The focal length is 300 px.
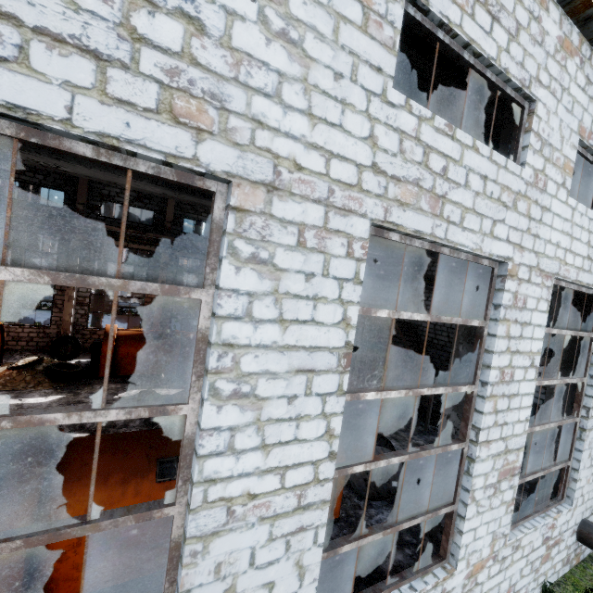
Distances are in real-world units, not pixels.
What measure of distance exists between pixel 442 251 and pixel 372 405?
1309cm

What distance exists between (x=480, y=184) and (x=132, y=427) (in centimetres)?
1220

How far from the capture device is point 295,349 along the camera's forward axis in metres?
3.03

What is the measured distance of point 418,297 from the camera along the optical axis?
17.9m

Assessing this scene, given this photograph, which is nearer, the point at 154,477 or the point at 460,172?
the point at 460,172

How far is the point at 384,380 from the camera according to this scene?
15.6 metres

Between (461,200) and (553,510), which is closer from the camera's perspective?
(461,200)

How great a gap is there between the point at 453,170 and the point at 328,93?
202 cm

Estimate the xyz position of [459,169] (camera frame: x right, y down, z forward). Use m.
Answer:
(2.15, -1.69, 3.93)

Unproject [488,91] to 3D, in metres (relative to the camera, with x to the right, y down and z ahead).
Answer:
(3.91, -4.17, 6.02)

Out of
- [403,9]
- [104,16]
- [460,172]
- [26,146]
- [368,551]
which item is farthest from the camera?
[368,551]

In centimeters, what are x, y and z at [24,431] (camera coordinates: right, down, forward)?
(-847, 420, 923)

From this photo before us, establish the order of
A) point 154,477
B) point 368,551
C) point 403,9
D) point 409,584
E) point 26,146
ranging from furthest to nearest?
point 368,551 > point 154,477 > point 409,584 > point 403,9 > point 26,146

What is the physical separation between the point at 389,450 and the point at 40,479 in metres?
7.59

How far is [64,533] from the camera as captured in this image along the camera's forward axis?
2371 millimetres

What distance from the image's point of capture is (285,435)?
3.08m

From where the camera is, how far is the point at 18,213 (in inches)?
583

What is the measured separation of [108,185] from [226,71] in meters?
18.6

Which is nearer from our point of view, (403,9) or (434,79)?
(403,9)

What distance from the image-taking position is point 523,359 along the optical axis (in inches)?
206

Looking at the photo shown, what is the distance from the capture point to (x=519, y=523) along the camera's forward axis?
617cm

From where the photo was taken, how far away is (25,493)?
4.52 m

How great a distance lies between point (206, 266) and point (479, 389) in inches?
189
